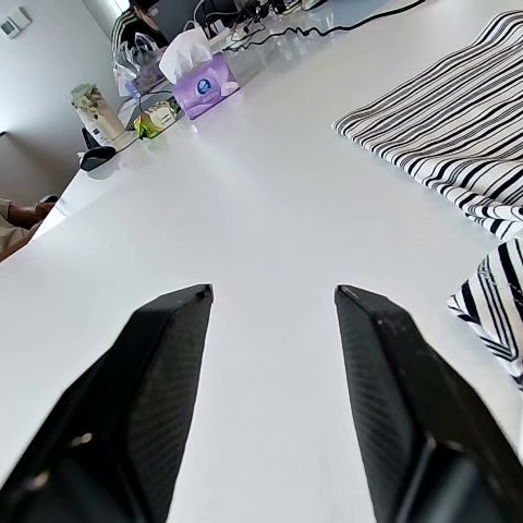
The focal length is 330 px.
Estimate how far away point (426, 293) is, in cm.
17.1
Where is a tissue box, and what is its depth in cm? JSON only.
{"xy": [207, 84], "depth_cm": 65.0}
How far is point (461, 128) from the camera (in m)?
0.248
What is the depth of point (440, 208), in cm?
20.4
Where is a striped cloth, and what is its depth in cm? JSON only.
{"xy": [512, 128], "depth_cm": 22.2}
